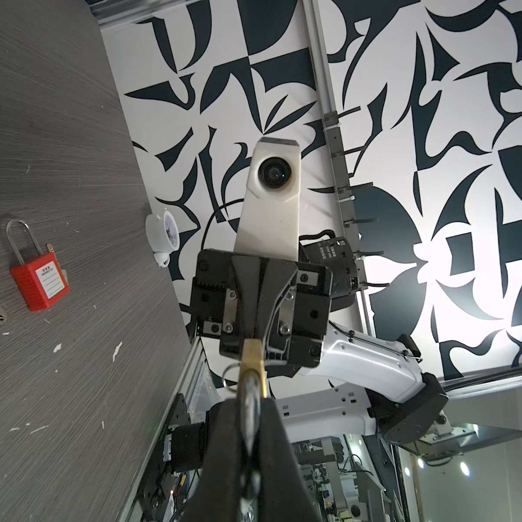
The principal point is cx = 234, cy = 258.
What would the coordinates of the red padlock be in the camera's reference frame (x right, y down, z forward), in inches?
Answer: (-8.1, 1.1, 11.4)
